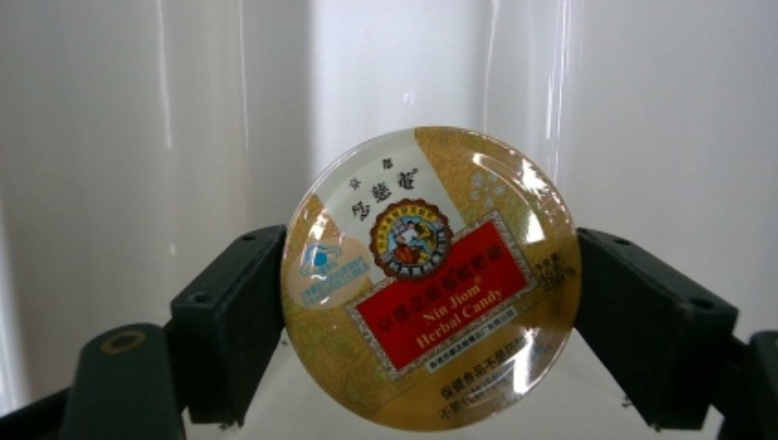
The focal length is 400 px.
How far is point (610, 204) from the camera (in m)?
0.216
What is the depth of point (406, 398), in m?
0.084
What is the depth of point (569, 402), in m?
0.233
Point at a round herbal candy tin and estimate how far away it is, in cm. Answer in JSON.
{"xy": [430, 264], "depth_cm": 8.2}
